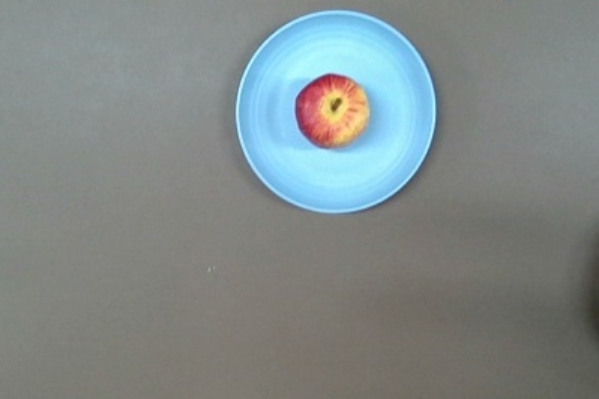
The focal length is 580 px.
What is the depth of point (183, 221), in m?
0.628
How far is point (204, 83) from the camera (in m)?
0.604
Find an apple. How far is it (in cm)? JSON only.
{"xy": [334, 111], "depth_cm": 53.2}
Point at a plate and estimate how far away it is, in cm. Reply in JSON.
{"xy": [275, 167], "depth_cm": 60.0}
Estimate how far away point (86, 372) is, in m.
0.660
